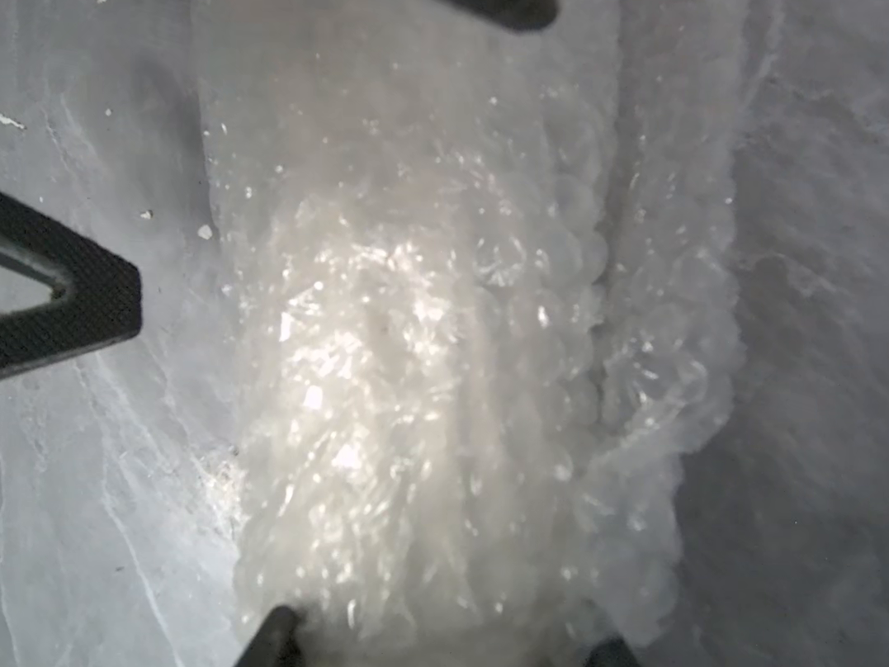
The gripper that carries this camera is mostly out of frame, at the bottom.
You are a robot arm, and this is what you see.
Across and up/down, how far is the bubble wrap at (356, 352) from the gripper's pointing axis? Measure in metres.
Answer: It's 0.010 m to the left and 0.045 m up.
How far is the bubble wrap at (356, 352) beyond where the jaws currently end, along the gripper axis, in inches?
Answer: Around 0.5 in to go.
